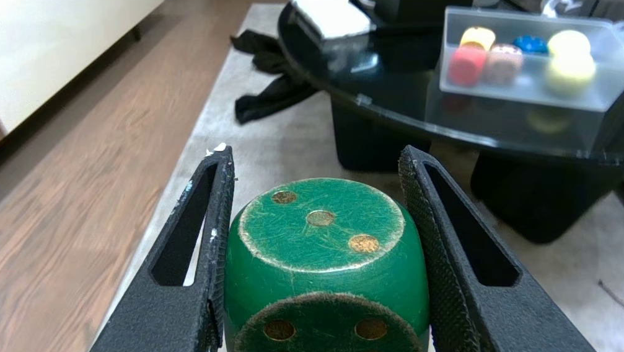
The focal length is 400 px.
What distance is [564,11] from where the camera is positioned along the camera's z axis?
0.94m

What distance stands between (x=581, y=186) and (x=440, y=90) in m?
0.38

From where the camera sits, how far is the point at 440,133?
0.59 m

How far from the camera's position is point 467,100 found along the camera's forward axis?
661mm

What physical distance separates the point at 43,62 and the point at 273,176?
0.81m

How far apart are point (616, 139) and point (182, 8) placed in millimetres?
2148

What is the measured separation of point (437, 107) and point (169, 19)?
1853mm

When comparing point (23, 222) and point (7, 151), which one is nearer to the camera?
point (23, 222)

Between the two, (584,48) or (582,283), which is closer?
(584,48)

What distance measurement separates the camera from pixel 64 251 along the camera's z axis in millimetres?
935

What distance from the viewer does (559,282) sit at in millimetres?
906

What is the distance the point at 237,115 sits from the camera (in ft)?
4.38

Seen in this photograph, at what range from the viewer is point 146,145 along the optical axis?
4.110ft

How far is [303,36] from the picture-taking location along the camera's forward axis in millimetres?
838

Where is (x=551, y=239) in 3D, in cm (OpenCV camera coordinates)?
(53.6, 14.3, 94.7)

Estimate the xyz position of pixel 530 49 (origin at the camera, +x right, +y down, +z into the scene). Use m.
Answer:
(0.355, -0.206, 0.687)

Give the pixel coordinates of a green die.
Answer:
[323,261]

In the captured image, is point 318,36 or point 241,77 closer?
point 318,36
